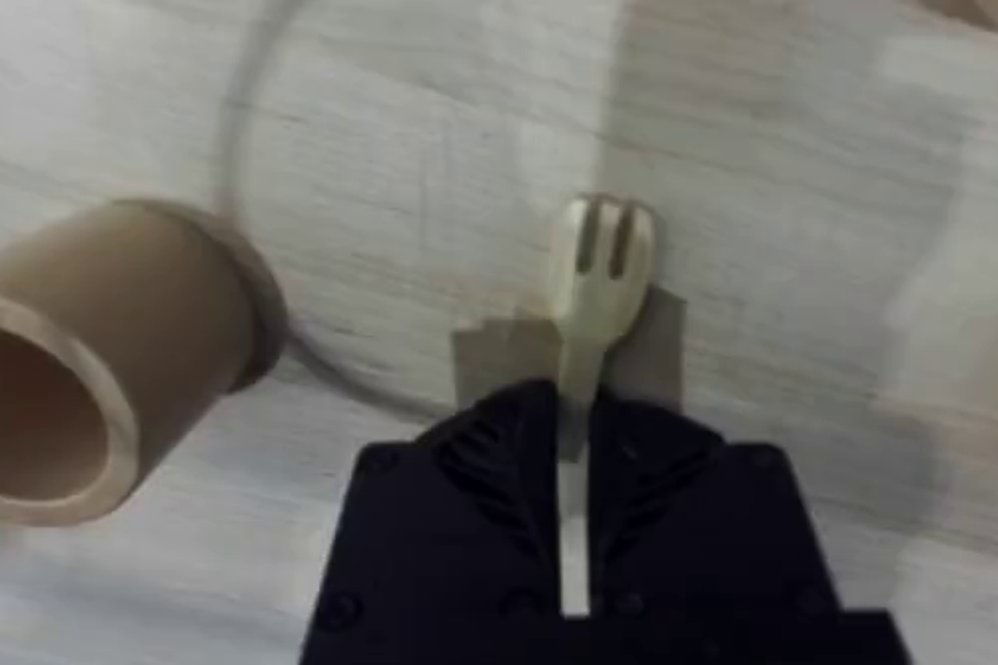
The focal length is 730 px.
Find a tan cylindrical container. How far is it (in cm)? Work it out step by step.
Position in the image: (100, 328)
Edges: (28, 238), (144, 477)
Size in the image = sqrt((144 - 28)^2 + (477 - 238)^2) = 266 px
Actual size ≈ 5.5 cm
Depth = focal length * actual size / size in the image = 730 * 5.5 / 266 = 15.1 cm
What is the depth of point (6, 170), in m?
0.181
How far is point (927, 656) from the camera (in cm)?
25.1
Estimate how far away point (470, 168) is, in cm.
17.8
